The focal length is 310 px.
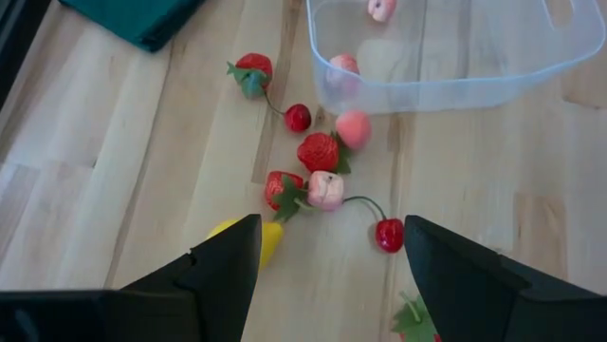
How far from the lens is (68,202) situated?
0.25 m

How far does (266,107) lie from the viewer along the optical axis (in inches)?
10.75

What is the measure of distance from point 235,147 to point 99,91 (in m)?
0.14

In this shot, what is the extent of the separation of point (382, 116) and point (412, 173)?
5.6 centimetres

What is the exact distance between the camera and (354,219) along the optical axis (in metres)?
0.25

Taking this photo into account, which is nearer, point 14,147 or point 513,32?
point 14,147

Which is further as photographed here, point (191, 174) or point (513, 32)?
point (513, 32)

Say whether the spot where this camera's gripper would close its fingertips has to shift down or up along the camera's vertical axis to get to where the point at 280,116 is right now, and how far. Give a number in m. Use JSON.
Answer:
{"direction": "up", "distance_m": 0.070}

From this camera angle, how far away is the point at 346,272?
0.24m

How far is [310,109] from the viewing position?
0.895 feet

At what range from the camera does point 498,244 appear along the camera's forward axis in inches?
9.68

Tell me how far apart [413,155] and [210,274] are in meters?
0.23

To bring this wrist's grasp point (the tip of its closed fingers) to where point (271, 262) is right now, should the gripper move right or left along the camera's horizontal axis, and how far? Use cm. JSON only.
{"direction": "left", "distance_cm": 3.7}

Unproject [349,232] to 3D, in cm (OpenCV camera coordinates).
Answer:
(3.5, 4.6, 24.7)

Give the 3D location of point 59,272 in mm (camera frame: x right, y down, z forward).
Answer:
(-192, 76, 236)

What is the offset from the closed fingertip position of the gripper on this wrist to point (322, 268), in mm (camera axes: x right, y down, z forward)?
(3, 54, 130)

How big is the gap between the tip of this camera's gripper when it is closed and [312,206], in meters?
0.12

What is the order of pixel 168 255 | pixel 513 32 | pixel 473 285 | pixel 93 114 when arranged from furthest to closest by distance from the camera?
pixel 513 32 > pixel 93 114 > pixel 168 255 > pixel 473 285

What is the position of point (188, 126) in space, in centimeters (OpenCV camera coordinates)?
(-10.3, -4.2, 26.8)

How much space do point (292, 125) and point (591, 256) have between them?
26.3 cm

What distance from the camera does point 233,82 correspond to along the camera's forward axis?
27.9 cm

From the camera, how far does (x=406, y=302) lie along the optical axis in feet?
0.77

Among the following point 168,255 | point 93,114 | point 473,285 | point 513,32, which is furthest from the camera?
point 513,32

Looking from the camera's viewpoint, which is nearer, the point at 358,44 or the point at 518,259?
the point at 518,259

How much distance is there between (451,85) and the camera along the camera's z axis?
11.00 inches

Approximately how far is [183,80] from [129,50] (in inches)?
2.44

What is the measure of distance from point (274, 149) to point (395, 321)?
16.5 centimetres
